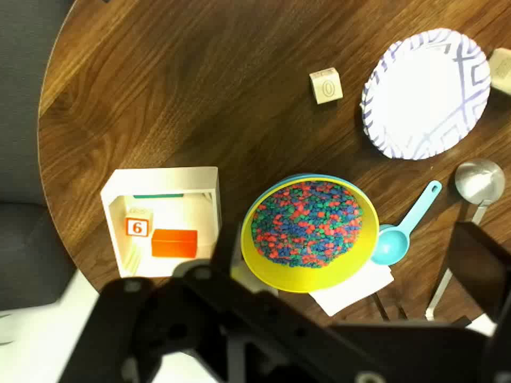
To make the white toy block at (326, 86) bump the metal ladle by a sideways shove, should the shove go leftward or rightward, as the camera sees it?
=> Rightward
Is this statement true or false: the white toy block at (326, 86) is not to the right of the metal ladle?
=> True
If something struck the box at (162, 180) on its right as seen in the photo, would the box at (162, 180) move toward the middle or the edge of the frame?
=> The edge
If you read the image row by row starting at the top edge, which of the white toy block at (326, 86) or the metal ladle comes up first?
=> The white toy block
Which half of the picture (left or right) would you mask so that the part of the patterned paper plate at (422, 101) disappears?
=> Right
